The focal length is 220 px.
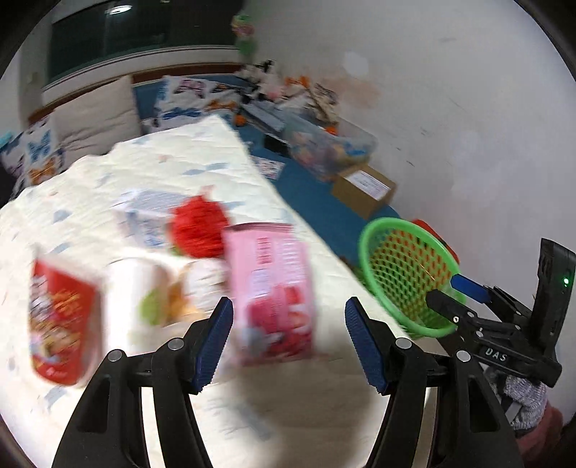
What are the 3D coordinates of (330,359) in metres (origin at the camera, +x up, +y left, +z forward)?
(-0.115, -0.043, 0.198)

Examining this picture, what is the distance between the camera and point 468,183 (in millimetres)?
644

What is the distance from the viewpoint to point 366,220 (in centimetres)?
86.8

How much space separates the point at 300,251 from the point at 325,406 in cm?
14.9

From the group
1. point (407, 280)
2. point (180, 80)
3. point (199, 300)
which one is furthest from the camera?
point (180, 80)

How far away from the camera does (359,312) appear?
0.099 metres

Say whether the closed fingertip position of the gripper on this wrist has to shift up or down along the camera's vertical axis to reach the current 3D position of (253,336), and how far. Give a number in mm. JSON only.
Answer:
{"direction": "down", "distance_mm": 39}

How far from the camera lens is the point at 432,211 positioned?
82.3cm

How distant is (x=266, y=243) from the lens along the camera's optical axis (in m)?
0.183

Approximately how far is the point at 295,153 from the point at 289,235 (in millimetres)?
969

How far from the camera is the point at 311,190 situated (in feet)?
3.028

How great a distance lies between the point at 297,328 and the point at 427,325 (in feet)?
1.265

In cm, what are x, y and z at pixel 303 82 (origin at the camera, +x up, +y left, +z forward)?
(105.1, -10.3, 115.1)

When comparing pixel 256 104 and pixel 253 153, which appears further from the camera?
pixel 256 104

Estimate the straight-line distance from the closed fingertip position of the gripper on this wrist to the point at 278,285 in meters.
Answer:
0.048

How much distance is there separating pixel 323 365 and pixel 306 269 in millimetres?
99

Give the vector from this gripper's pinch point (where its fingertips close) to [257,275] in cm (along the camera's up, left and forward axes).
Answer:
(1.0, 2.3, 4.5)

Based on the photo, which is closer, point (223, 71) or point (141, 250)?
point (141, 250)

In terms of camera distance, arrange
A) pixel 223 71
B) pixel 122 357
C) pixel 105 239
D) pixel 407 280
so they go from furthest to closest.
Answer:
pixel 223 71 > pixel 407 280 > pixel 105 239 > pixel 122 357

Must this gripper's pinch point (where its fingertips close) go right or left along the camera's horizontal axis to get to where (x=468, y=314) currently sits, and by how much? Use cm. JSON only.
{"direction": "right", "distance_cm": 14.4}

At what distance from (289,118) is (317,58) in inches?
21.25

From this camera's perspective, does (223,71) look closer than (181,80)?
No

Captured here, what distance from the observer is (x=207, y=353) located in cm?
7.8

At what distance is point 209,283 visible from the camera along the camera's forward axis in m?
0.165

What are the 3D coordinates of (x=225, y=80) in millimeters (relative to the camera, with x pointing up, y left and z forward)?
(1193, 450, 1243)

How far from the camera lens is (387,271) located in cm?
53.6

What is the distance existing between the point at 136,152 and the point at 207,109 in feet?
3.519
